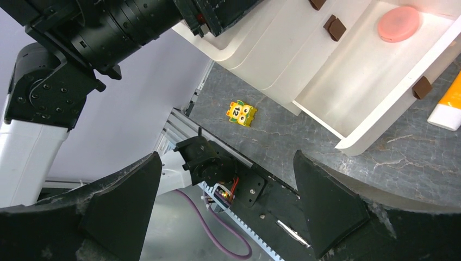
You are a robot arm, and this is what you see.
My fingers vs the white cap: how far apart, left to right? right 29.9 centimeters
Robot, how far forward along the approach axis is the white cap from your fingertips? about 13.7 centimeters
